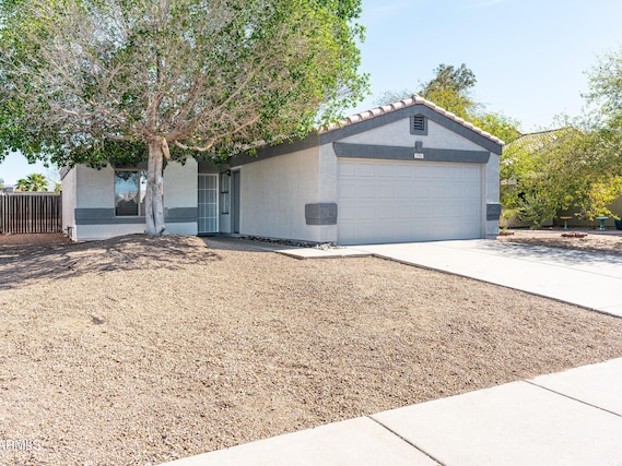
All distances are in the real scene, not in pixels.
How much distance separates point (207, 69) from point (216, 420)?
834 centimetres

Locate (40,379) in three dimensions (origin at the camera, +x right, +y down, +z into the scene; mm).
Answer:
(-2231, 1211, 4144)

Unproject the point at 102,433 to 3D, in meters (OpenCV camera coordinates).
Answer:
(-1.40, 1.35, 3.36)

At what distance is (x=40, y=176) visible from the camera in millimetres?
38757

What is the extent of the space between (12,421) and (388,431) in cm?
261

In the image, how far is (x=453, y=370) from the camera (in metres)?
4.71

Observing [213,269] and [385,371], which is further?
[213,269]

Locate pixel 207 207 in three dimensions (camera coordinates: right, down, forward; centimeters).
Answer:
(-384, -93, 1854)

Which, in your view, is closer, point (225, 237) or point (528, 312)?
point (528, 312)

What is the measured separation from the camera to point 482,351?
5213mm

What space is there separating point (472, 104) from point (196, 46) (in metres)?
22.7

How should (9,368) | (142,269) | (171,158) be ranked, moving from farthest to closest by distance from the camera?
(171,158) → (142,269) → (9,368)

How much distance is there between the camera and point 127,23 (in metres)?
9.73

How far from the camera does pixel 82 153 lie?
13411mm

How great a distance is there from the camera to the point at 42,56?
984 cm

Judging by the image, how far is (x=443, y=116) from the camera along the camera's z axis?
1433 cm

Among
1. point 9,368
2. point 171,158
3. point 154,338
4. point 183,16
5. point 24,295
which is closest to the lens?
point 9,368

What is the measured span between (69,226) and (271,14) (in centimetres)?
1276

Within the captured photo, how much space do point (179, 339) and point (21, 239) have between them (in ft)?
52.3

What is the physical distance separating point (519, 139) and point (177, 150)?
1524 centimetres

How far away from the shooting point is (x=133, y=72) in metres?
10.4

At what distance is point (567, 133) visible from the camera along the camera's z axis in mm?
15927

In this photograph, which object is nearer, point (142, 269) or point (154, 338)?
point (154, 338)
